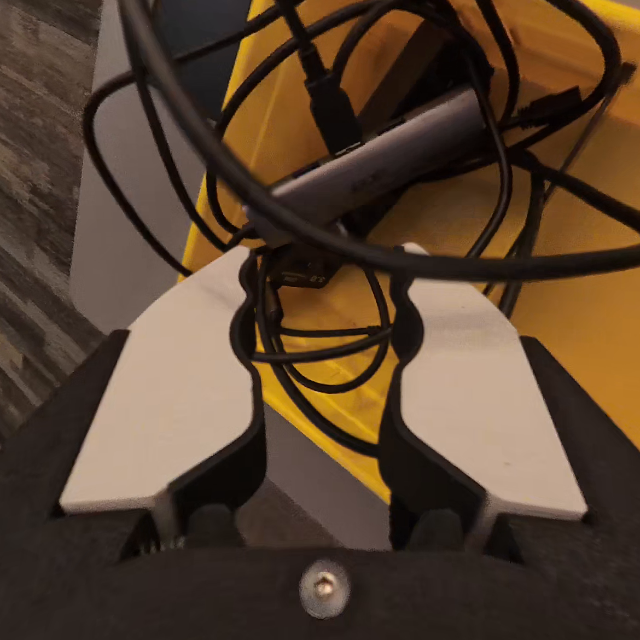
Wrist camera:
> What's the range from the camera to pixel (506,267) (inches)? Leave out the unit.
3
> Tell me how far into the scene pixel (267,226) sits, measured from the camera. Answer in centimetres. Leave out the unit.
19
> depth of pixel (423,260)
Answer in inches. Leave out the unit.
3
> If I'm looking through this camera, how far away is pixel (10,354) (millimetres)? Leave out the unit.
2395
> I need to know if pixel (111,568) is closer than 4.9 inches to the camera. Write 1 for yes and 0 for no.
1
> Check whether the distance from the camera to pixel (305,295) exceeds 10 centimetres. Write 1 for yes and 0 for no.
1
